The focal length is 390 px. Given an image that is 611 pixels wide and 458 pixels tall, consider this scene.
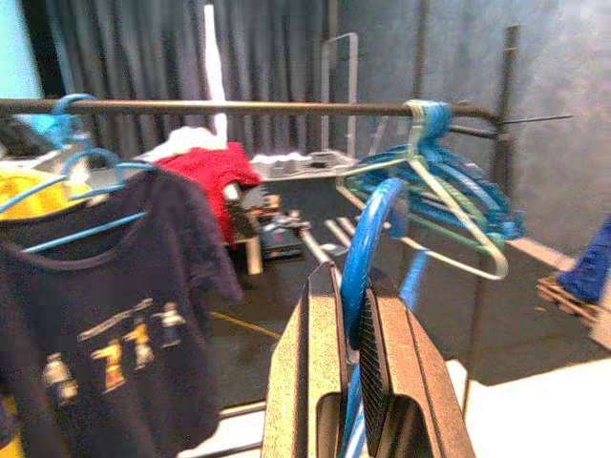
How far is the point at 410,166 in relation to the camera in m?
0.517

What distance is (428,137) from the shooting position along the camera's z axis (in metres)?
0.497

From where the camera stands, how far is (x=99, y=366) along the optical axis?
515mm

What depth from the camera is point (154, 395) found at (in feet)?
1.946

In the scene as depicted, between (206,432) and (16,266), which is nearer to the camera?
(16,266)

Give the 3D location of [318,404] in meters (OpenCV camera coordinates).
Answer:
(0.002, 0.030, 0.065)

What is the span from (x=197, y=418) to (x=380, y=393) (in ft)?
2.292

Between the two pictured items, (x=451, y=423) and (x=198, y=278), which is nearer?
(x=451, y=423)

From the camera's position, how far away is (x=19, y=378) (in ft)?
1.457

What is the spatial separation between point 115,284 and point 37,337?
100 millimetres

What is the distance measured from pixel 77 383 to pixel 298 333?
54.8cm

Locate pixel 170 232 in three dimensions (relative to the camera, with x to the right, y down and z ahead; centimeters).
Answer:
(-19.1, 1.2, 54.4)

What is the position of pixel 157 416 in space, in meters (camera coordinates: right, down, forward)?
(-0.234, 0.302, 0.603)

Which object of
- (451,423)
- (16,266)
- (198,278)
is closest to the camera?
(451,423)

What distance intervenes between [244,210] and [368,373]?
54.64 inches

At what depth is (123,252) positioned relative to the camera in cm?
50.4

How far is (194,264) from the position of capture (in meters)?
0.583

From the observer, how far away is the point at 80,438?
517 millimetres

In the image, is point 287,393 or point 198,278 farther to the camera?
point 198,278

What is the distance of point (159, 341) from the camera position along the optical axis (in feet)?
1.889

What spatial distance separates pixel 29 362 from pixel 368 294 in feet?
1.707

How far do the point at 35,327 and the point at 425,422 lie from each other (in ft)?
1.720

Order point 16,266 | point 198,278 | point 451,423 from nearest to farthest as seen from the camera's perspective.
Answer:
point 451,423 → point 16,266 → point 198,278
